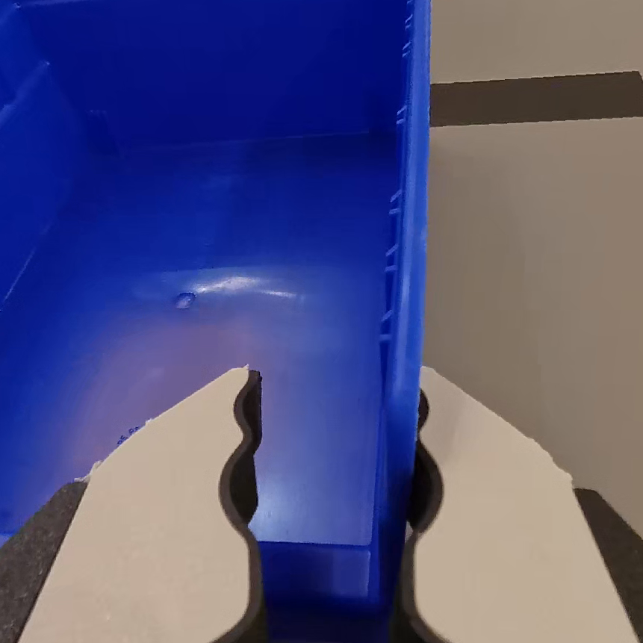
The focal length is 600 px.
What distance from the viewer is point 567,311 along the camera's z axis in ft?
0.78

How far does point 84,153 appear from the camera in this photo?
363 mm

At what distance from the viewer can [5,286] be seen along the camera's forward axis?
29.0cm

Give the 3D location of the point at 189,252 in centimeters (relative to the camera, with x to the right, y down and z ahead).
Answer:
(-6.3, -2.9, 29.7)

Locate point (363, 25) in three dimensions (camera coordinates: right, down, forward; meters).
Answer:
(0.020, -0.135, 0.314)

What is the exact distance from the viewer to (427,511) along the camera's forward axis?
89mm

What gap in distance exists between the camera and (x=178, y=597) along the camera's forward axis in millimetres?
69

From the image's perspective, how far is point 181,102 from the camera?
35.0cm

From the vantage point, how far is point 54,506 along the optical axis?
0.275 feet

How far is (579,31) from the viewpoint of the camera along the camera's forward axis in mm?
404

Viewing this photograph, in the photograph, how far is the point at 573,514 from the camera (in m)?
0.08
